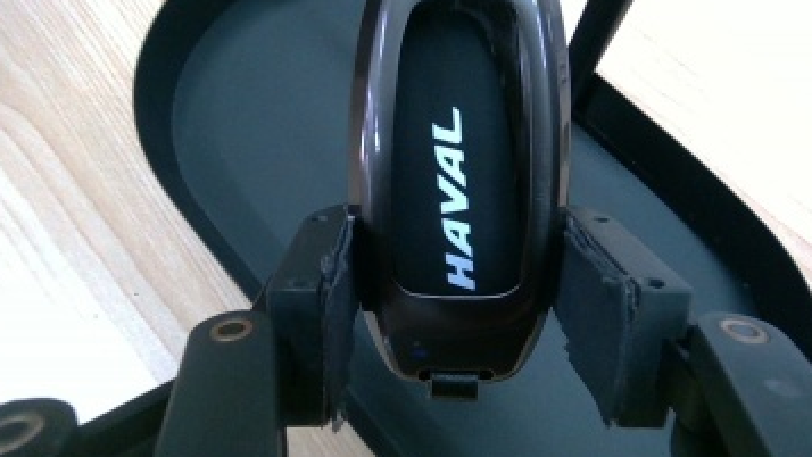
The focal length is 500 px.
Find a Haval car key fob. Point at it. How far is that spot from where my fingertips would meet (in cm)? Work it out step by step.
Where the fingertips would meet: pixel (452, 244), depth ≈ 11.2 cm
Haval car key fob: pixel (458, 103), depth ≈ 8.9 cm
Forward = object depth - fingertip depth = 8.9 - 11.2 = -2.3 cm
Right of the fingertips ≈ -0.1 cm
Down from the fingertips ≈ -2.7 cm
Straight-line distance = sqrt(forward^2 + right^2 + down^2) = sqrt((-2.3)^2 + (-0.1)^2 + (-2.7)^2) = 3.5 cm
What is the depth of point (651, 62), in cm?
22.4
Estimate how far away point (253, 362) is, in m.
0.062
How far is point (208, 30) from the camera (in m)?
0.234
